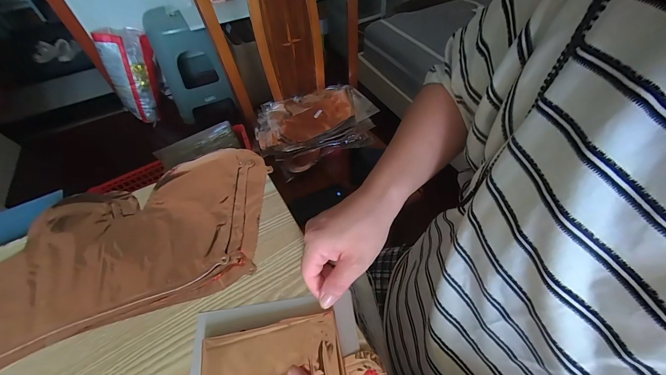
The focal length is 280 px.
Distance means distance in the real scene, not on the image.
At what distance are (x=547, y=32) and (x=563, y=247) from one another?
0.14 m

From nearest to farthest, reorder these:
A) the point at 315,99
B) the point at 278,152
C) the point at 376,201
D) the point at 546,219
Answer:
the point at 546,219
the point at 376,201
the point at 278,152
the point at 315,99

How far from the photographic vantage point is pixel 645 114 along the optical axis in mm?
139

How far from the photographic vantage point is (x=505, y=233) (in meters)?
0.20

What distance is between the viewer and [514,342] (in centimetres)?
22.4

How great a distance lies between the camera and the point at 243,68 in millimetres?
1474

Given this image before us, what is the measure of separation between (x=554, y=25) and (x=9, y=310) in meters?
0.58

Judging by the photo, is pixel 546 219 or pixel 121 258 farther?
pixel 121 258

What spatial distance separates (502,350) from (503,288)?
0.07 meters

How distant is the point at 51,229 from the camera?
384 mm

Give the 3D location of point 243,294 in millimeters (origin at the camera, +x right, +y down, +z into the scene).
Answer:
(-100, 119, 312)

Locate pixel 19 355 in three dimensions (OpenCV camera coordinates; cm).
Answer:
(-32.3, 17.3, 28.8)

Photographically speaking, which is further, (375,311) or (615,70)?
(375,311)

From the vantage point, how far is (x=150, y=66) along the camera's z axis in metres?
1.84

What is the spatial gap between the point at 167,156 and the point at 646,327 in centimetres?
88.6

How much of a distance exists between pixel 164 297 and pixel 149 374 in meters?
0.07

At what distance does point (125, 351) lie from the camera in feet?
0.94

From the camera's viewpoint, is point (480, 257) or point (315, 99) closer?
point (480, 257)

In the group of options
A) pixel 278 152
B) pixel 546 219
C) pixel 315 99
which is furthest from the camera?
pixel 315 99

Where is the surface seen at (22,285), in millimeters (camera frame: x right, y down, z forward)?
(-376, 118, 339)

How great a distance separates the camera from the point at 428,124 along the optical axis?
12.32 inches

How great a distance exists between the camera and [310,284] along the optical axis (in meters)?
0.28

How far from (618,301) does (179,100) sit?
80.25 inches
